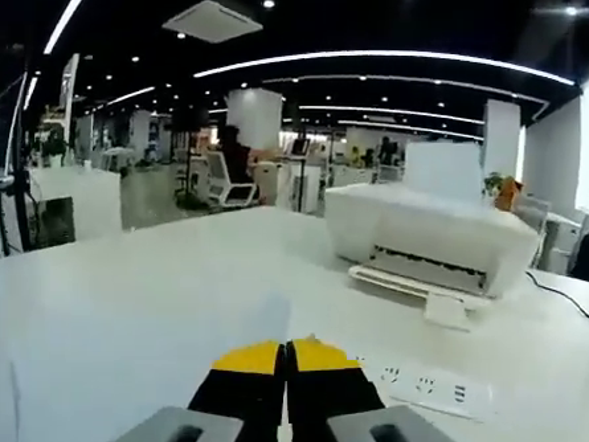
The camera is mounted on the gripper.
(1) For the spot at pixel [433, 115] and the spot at pixel [56, 240], how much farther from the camera is the first? Give it in feet. Reply in plain English.
Solution: I'd say 10.2 ft.
(2) For the spot at pixel [111, 187] and the spot at pixel [275, 191], whose distance to the camera is larger? Reply in plain English.
Solution: It's the spot at pixel [275, 191].
(3) If I'm looking through this camera, how far away is the spot at pixel [172, 21]? Give it in feet. Reply in plain English.
Solution: The camera is 7.8 ft from the spot at pixel [172, 21].
(4) Please tell me the depth of the spot at pixel [343, 50] as seen from the camera. Give it in feet. Reply in plain English.
Solution: Looks like 11.6 ft.
(5) Between the spot at pixel [343, 50] and the spot at pixel [111, 187], how far is it? Give it in feet. Reply in plain English.
Solution: Somewhere around 11.8 ft.
(6) What distance separates the spot at pixel [200, 312] from the camera? Give it in feet. Reply in plain English.
Solution: Approximately 1.1 ft.
